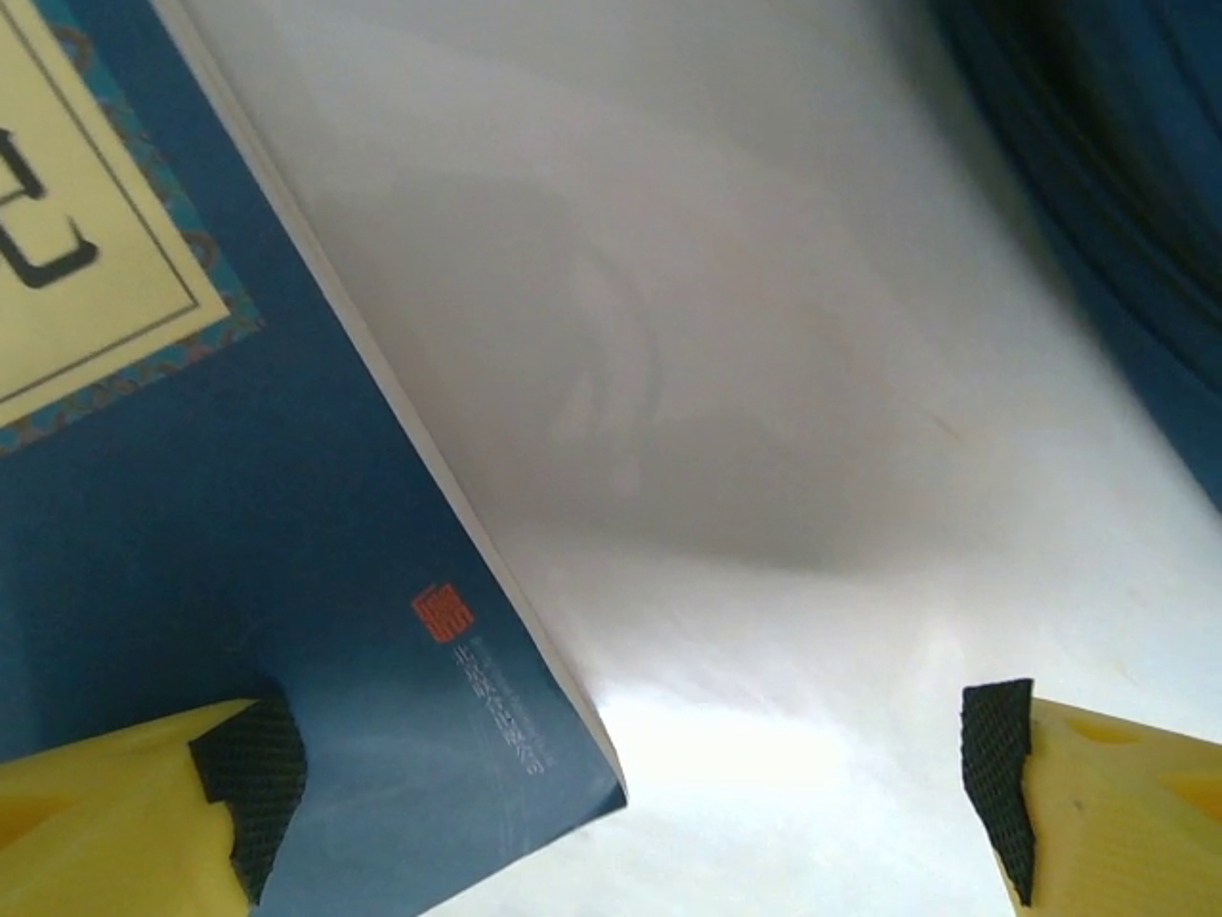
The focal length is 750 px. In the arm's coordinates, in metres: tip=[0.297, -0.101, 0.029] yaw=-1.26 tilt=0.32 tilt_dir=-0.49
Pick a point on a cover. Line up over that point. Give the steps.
Cover: pixel (231, 526)
Going straight down, the gripper lands at: (603, 687)
Offset right in the image: about -0.043 m
Offset up in the image: about 0.029 m
Image right, in the arm's axes = (cos(yaw), sin(yaw)) = (cos(-1.26), sin(-1.26)) = (0.306, -0.952)
Image up, in the arm's axes = (-sin(yaw), cos(yaw)) = (0.952, 0.306)
Move = offset right * image right + offset up * image up = -0.043 * (0.306, -0.952) + 0.029 * (0.952, 0.306) = (0.014, 0.050) m
New position = tip + move = (0.297, -0.101) + (0.014, 0.050) = (0.311, -0.051) m
Length of the move = sqrt(0.014^2 + 0.050^2) = 0.052 m
Lined up already (within 0.02 m)? 0.052 >= 0.02, so no
